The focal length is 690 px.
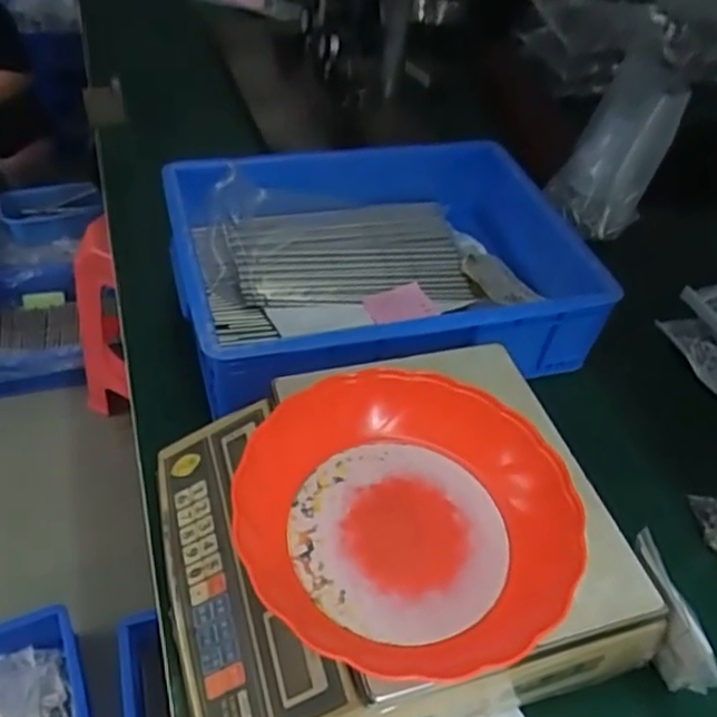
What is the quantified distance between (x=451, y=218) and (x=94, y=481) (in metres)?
1.02

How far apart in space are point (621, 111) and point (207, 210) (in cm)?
49.0

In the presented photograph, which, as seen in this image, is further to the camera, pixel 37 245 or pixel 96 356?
pixel 37 245

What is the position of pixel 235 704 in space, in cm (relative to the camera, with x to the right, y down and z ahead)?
(-7.7, 21.8, 43.4)

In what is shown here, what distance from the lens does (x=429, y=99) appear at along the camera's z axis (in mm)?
1060

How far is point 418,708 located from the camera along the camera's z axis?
16.45 inches

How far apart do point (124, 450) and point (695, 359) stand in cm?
114.8

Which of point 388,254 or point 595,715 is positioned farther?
point 388,254

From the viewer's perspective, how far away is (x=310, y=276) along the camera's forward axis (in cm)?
72.8

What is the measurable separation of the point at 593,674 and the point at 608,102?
2.141 ft

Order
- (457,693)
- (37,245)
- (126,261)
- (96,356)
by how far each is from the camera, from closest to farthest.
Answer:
(457,693) → (126,261) → (96,356) → (37,245)

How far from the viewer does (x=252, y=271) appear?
71.1 cm

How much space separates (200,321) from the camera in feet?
1.93

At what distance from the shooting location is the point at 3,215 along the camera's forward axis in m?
1.51

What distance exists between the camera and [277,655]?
1.426ft

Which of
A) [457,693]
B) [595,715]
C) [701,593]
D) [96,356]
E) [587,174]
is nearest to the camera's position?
[457,693]

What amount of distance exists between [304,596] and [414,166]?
52.9 cm

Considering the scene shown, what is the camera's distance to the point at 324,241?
0.75 metres

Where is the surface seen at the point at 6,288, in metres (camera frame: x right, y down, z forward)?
(-0.759, -0.150, 1.486)

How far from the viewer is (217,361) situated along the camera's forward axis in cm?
56.5

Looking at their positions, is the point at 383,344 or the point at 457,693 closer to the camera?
the point at 457,693

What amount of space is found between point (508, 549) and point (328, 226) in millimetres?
432

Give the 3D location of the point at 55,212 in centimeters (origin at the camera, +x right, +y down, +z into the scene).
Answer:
(-68.1, -32.9, 154.9)
